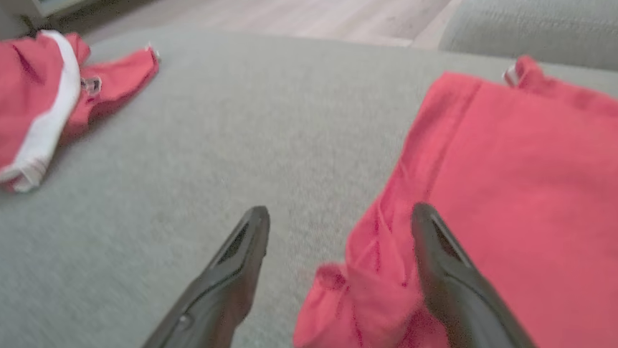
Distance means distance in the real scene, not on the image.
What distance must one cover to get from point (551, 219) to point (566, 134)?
34mm

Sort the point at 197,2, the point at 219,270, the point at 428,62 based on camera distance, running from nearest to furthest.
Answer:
the point at 219,270
the point at 428,62
the point at 197,2

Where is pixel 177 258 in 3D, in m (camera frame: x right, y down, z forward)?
(-0.058, 0.038, 0.161)

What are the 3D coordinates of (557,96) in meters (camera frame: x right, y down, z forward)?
(0.101, -0.032, 0.137)

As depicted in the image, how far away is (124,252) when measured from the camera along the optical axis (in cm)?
17.1

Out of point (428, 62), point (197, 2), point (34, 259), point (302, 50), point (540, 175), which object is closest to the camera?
point (540, 175)

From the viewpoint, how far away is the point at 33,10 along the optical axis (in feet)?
5.182

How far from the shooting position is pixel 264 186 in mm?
184

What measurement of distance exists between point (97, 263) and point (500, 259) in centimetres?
17.1

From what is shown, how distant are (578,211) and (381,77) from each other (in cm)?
18.0

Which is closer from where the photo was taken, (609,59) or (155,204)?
(155,204)

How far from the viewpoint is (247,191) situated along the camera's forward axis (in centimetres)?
18.3

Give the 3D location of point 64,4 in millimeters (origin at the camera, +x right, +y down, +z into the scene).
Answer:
(-1048, -728, 1591)

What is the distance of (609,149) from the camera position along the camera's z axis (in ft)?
0.349

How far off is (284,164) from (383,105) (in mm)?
78

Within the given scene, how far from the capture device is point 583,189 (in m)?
0.099

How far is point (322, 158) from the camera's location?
19.1 centimetres

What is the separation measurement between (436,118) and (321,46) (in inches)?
8.68

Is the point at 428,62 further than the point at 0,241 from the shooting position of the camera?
Yes

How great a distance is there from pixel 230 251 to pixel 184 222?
96 millimetres

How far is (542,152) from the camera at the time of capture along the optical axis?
11.0 cm

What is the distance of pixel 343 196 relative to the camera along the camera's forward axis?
0.167 metres

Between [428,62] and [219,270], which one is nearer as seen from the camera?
[219,270]
